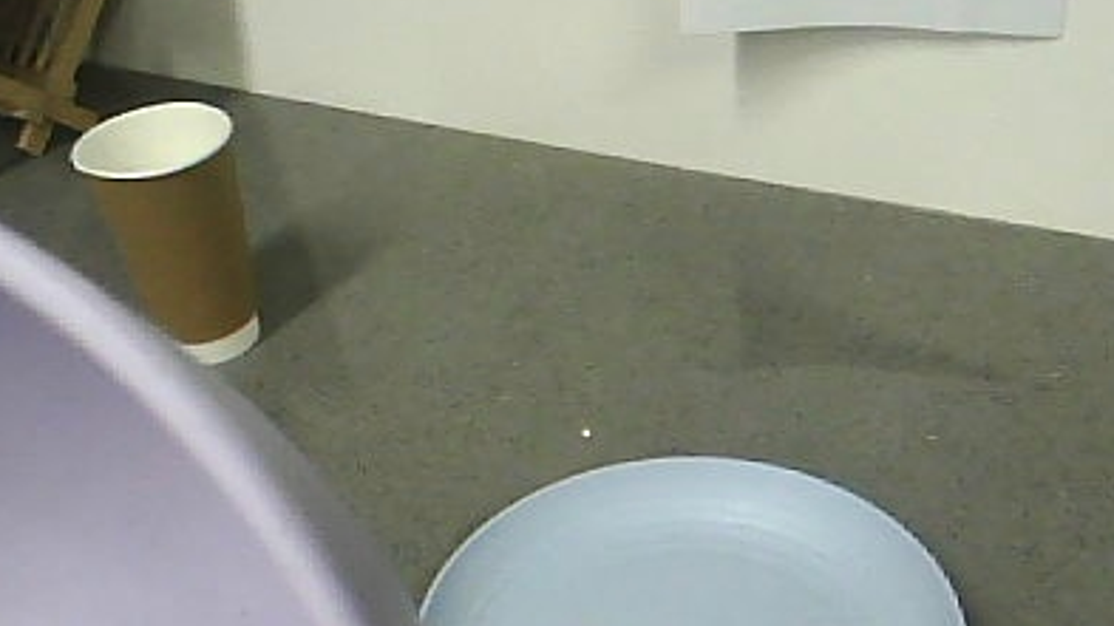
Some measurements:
### Estimate where the cup is relative to the camera in 3D, returning x, y, z in cm with axes x right, y down, z forward.
(-19.2, -19.1, 81.2)

